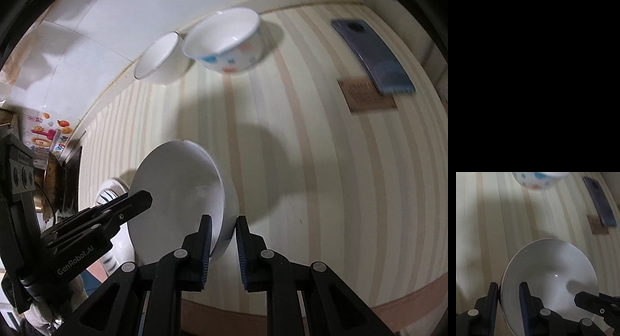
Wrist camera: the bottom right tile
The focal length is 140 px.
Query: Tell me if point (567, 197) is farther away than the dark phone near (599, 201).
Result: no
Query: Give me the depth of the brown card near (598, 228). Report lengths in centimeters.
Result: 31.2 centimetres
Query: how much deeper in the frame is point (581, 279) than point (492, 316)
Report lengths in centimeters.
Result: 9.2 centimetres
